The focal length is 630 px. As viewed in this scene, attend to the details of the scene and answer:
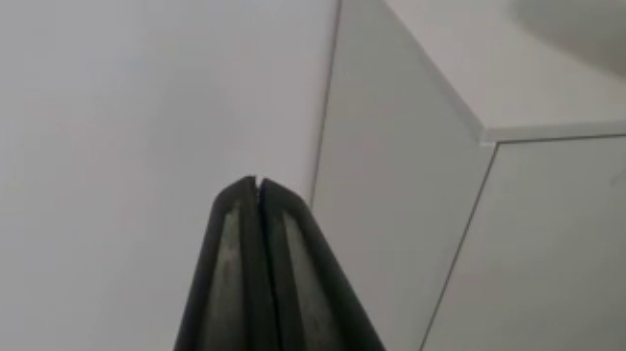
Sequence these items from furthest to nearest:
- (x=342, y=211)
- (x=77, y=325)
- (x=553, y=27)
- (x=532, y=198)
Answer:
(x=77, y=325)
(x=342, y=211)
(x=553, y=27)
(x=532, y=198)

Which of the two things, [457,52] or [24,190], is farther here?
[24,190]

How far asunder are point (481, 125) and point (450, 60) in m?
0.070

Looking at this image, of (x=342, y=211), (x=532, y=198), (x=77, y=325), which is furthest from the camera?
(x=77, y=325)

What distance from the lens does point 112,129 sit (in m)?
0.582

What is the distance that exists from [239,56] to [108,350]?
16.83 inches

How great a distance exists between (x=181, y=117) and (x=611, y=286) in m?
0.375

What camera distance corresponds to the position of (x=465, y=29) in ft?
1.433

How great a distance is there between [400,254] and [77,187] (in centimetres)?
33.5

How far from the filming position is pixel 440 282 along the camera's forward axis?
403mm

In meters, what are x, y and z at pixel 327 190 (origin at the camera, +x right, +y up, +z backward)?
(0.010, -0.016, -0.627)

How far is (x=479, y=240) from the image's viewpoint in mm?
380

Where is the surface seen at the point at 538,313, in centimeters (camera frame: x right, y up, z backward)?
(14.9, -9.4, -44.9)

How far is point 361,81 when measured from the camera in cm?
51.6

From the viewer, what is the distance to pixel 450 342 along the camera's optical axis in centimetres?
44.2

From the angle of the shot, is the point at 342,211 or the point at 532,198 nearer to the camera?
the point at 532,198

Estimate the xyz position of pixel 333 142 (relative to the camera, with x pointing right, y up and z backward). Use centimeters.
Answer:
(1.5, 2.9, -59.8)

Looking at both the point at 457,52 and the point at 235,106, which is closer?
the point at 457,52

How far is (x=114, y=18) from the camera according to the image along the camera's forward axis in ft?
1.722

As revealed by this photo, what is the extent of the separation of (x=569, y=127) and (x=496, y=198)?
0.050m

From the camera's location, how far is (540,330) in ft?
1.525

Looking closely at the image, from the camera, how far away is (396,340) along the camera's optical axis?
47.8 cm

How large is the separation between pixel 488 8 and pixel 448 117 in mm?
127
